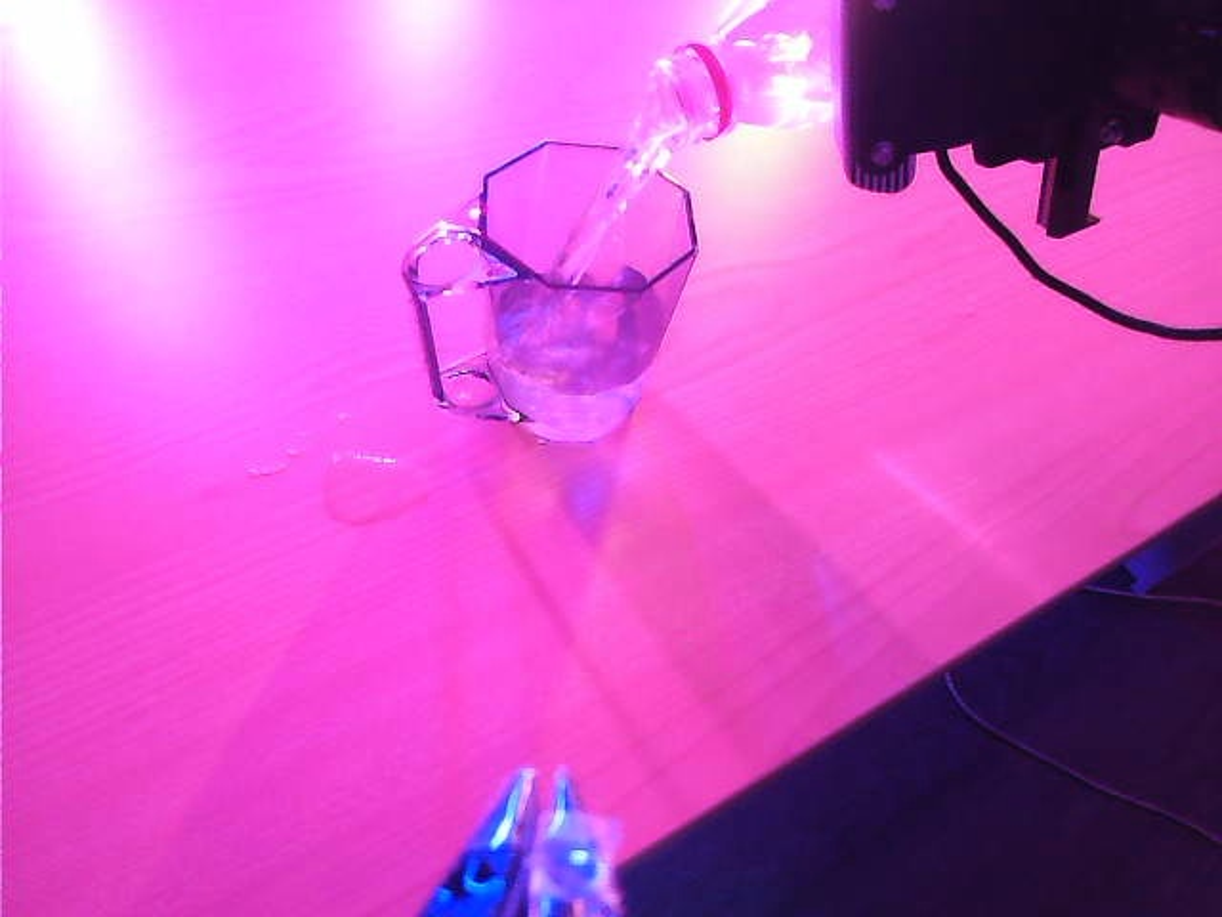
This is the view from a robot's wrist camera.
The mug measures nine centimetres across.
